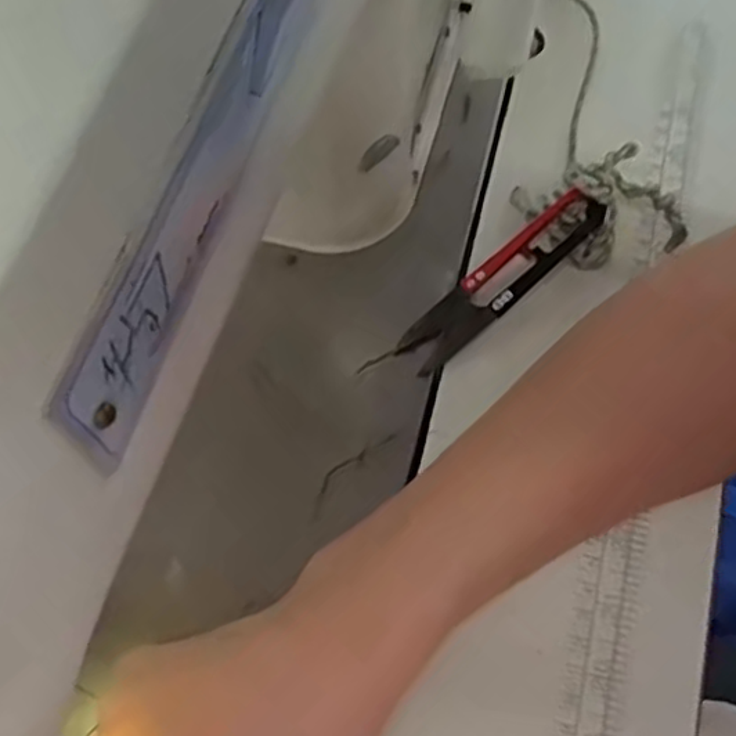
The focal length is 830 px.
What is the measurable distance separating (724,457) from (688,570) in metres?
0.047

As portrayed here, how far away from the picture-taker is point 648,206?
0.377m

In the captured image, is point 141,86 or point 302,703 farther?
point 302,703

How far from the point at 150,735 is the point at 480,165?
284 millimetres

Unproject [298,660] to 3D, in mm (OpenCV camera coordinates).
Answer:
(-21, 89, 246)

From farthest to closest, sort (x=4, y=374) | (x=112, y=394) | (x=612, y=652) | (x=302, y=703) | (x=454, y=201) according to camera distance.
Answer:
(x=454, y=201) > (x=612, y=652) > (x=302, y=703) > (x=112, y=394) > (x=4, y=374)

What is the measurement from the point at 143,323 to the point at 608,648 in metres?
0.229

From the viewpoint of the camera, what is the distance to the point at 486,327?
1.134ft

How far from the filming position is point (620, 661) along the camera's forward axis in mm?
291

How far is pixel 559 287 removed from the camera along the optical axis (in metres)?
0.363

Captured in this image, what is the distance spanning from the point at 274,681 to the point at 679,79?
1.116 ft

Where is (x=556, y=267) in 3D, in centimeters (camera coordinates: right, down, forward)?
(7.9, -4.1, 35.9)

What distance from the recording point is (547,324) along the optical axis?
36.3cm

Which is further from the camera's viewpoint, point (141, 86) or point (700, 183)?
point (700, 183)

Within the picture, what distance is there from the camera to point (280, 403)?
13.91 inches

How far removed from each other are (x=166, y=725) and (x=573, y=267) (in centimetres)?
24.4

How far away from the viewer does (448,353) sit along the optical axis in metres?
0.341

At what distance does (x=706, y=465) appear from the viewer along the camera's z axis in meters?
0.326

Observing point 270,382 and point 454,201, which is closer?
point 270,382

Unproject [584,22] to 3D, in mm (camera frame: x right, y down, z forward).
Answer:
(105, -167, 431)

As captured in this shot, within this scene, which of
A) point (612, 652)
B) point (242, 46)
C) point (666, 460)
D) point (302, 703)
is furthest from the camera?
point (666, 460)

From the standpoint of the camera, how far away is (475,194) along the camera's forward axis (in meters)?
0.389

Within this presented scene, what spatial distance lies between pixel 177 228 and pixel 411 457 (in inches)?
8.03
